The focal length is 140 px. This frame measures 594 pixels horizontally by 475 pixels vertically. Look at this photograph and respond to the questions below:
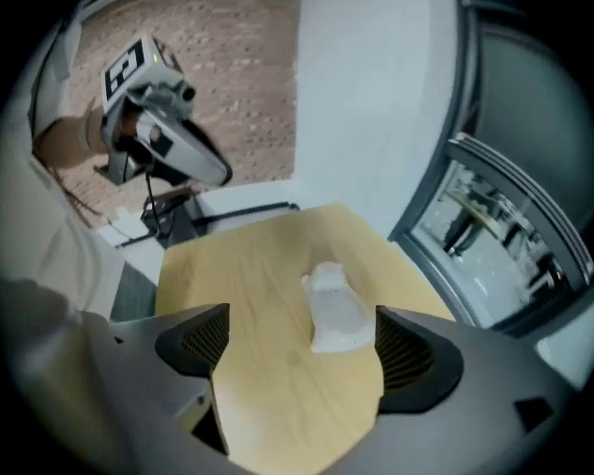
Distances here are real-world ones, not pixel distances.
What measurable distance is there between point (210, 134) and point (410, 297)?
1.577 meters

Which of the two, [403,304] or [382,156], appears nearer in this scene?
[403,304]

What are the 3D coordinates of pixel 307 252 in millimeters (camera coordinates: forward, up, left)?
(358, -37, -26)

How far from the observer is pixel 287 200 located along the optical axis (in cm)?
168.5

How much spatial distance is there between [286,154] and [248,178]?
0.462m

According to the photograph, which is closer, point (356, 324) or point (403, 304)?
point (356, 324)

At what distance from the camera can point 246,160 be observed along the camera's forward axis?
3.990 ft

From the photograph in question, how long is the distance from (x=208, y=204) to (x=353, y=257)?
151.9cm

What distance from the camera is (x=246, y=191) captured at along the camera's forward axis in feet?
4.681

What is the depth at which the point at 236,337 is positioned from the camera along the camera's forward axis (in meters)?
0.217

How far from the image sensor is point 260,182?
1419mm

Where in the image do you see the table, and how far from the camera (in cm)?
(249, 305), 26.1 cm

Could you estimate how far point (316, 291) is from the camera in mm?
249

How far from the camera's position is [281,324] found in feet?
0.783

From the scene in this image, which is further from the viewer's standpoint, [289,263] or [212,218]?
[212,218]

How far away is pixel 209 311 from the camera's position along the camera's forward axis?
0.217ft

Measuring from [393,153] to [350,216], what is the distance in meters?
0.340

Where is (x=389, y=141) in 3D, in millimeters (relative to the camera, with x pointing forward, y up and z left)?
(454, 396, -382)
